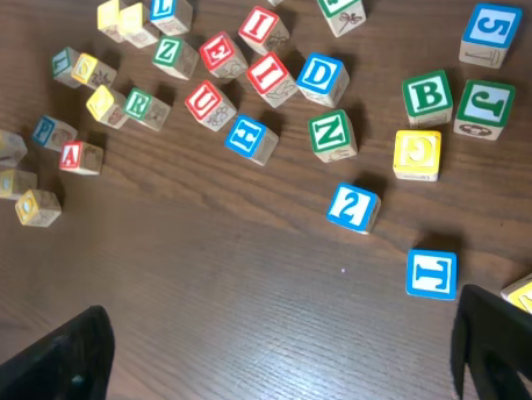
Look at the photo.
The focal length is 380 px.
Operator: If this photo were flipped top-to-bottom, on which side of centre would the blue-edged cube located at x=357, y=202 be: right or left?
Robot: right
Operator: Would the blue-edged cube located at x=357, y=202 survive a crop that discards everything to the left of the gripper?
Robot: yes
Operator: From the wrist camera's view, on which side of the gripper, right or left, could another object sit without sharing the yellow cube located at x=418, y=143's side?
Robot: left
